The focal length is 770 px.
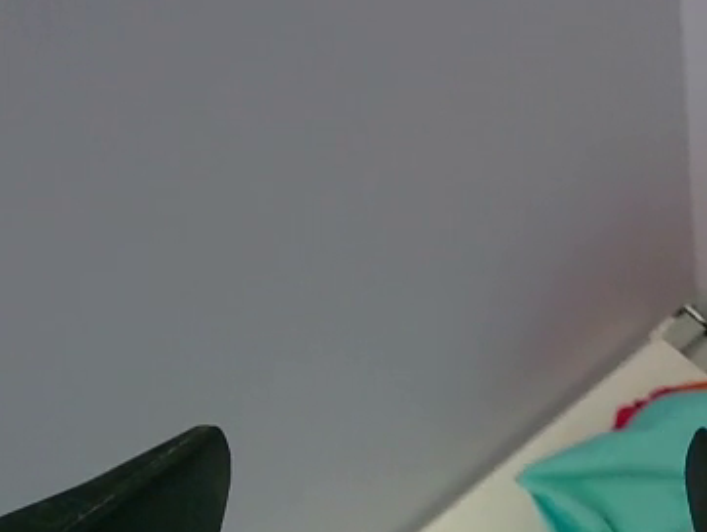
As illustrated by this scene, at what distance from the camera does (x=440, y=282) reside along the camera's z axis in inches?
15.58

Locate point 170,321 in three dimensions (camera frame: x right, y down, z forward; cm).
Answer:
(-7.2, 2.3, 32.0)

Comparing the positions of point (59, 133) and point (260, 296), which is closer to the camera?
point (59, 133)

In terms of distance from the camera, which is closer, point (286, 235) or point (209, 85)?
point (209, 85)

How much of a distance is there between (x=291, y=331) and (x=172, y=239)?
82mm

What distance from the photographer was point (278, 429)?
15.48 inches

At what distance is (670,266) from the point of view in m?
0.521

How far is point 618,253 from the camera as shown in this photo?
0.472 metres

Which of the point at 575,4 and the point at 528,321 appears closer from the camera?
the point at 575,4

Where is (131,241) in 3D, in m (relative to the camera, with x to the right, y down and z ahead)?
(-0.079, -0.008, 0.292)

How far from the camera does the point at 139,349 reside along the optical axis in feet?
1.049

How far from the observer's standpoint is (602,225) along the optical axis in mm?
447

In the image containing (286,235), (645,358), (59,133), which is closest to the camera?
(59,133)

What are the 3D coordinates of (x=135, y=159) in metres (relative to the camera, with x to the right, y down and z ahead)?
(-0.073, -0.035, 0.276)

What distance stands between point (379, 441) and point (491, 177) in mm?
171

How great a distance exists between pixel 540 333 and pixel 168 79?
29.3cm

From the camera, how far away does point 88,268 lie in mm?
289

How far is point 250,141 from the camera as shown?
0.968ft

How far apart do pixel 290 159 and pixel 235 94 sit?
3.6 cm

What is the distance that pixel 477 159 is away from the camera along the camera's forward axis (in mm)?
361

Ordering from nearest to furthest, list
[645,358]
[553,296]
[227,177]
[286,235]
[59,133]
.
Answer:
[59,133]
[227,177]
[286,235]
[553,296]
[645,358]

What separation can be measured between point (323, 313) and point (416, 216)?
0.207 ft

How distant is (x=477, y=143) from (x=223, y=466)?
23.9 centimetres
